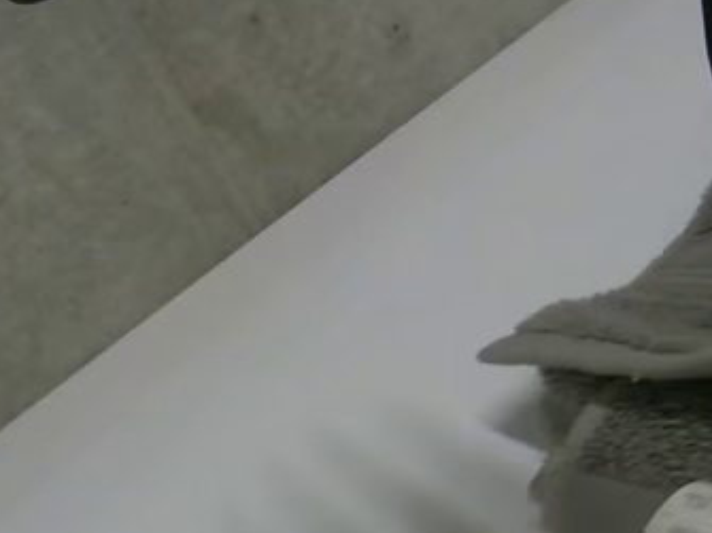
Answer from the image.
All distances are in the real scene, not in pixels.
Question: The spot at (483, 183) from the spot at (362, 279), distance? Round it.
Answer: It's about 0.12m.

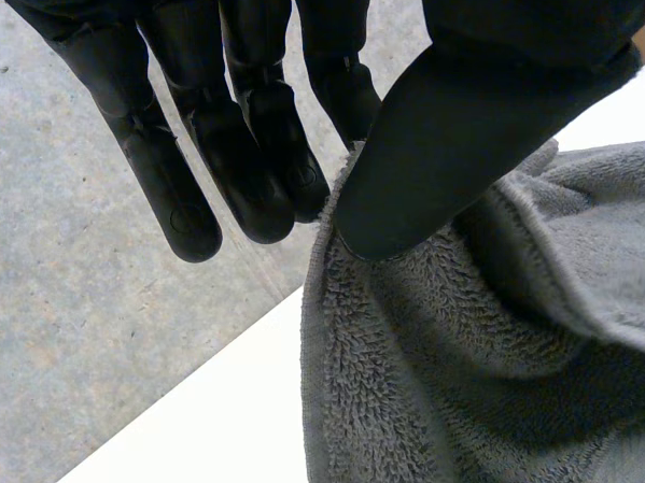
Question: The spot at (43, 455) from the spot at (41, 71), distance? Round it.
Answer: It's about 0.52m.

